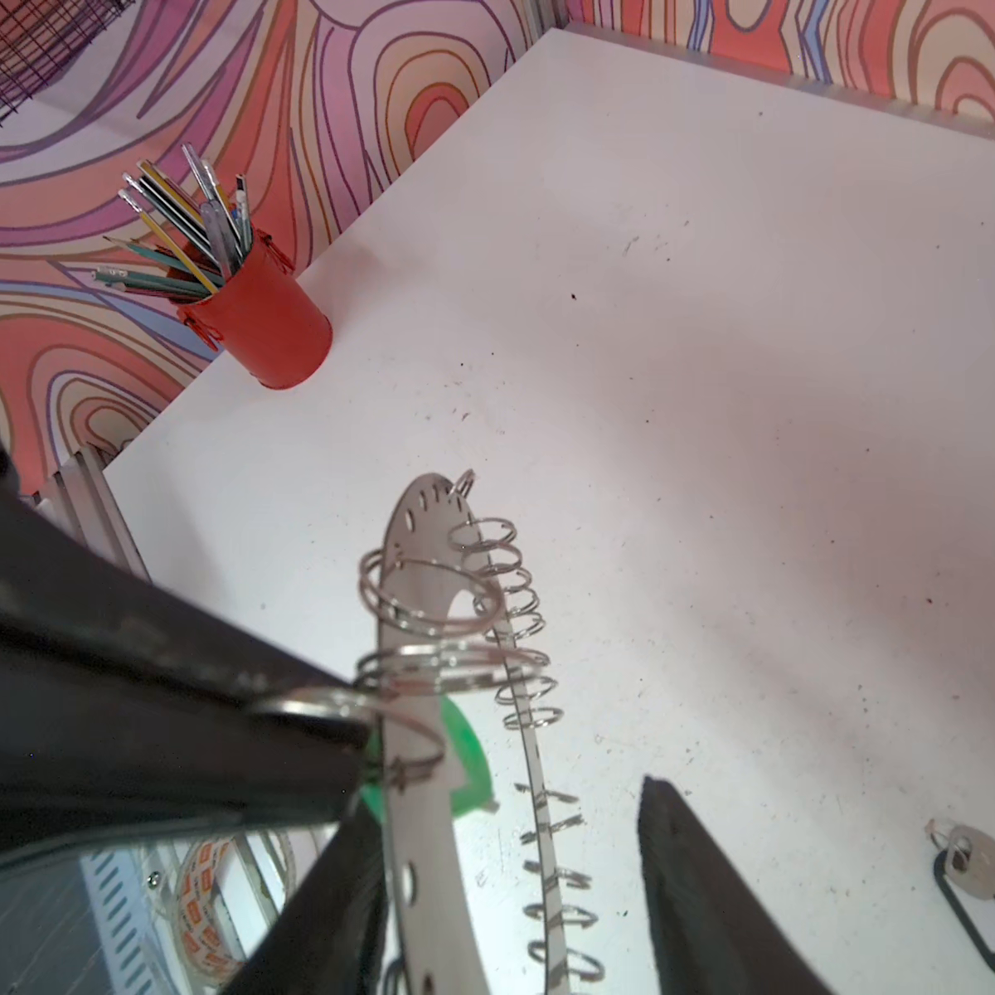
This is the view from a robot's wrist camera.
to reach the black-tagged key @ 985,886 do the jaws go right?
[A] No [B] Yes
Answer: B
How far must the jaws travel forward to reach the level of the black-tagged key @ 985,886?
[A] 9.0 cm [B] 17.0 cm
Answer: A
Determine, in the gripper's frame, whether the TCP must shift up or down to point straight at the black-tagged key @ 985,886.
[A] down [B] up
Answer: A
